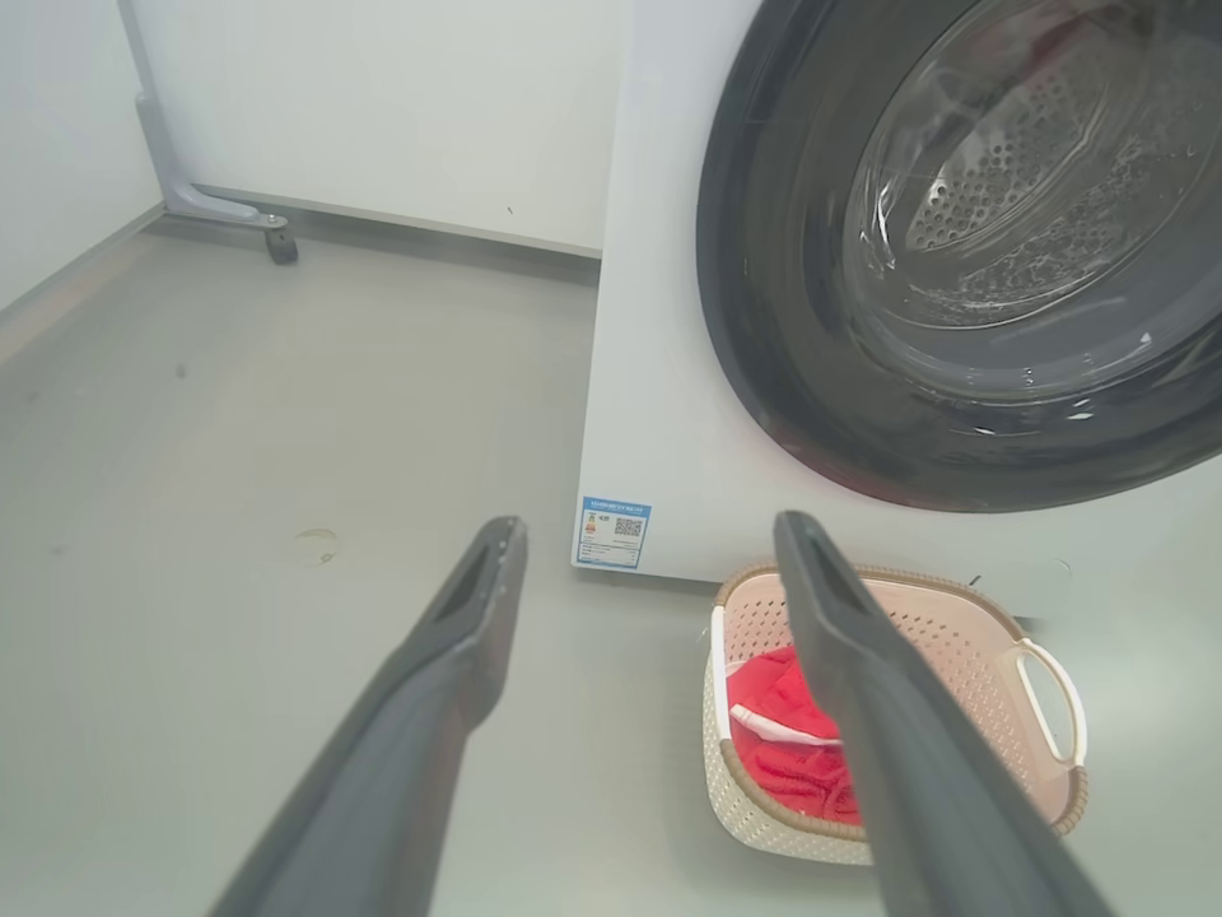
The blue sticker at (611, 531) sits 66.2cm from the camera.
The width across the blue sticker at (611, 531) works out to 7.1cm.
